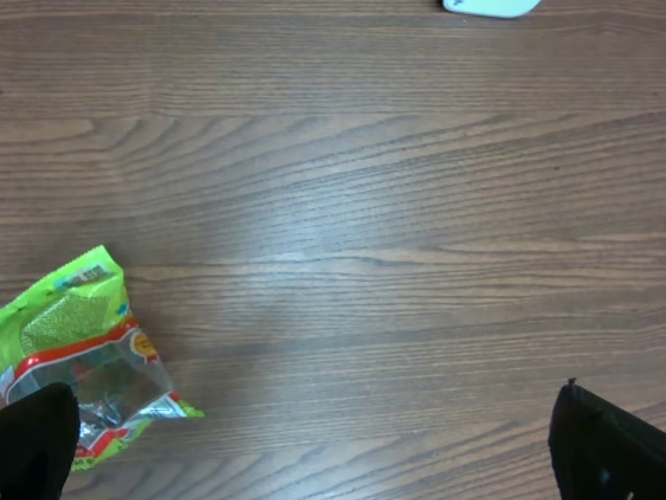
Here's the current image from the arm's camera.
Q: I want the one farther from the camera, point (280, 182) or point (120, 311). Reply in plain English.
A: Point (280, 182) is more distant.
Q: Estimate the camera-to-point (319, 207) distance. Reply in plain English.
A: I'd estimate 15.4 inches.
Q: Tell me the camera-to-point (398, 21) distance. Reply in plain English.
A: It's roughly 16.3 inches from the lens.
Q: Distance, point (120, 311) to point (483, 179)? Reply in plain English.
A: It comes to 13.1 inches.
